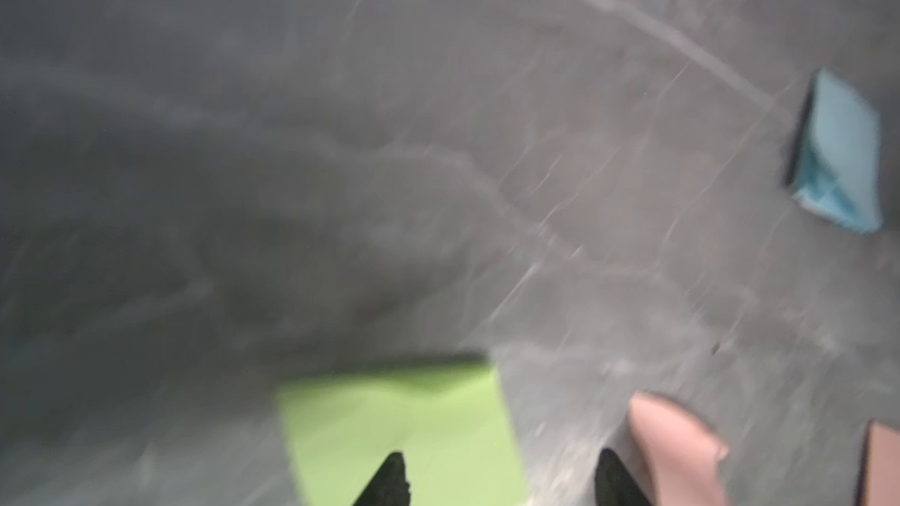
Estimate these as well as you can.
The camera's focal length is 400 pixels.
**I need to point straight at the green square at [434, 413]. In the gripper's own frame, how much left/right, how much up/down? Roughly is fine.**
The in-plane displacement from the gripper axis to the green square at [434, 413] amounts to 3 cm to the left and 3 cm down.

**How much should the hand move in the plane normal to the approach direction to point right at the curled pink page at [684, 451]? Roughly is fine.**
Shift 8 cm to the right and 7 cm down.

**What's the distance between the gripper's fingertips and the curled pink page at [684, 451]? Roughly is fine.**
It's 12 cm.

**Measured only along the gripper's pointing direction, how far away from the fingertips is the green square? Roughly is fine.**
4 cm more.

